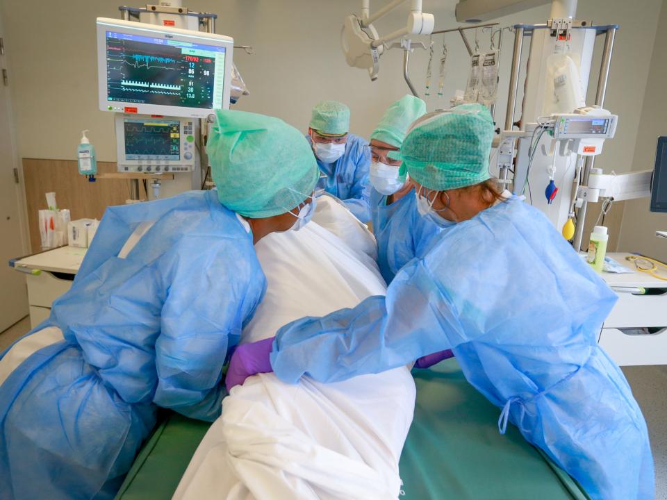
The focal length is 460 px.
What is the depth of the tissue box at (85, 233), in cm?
235.5
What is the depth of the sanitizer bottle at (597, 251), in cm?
221.1
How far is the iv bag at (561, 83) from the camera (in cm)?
203.1
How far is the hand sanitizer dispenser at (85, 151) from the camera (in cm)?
222.3
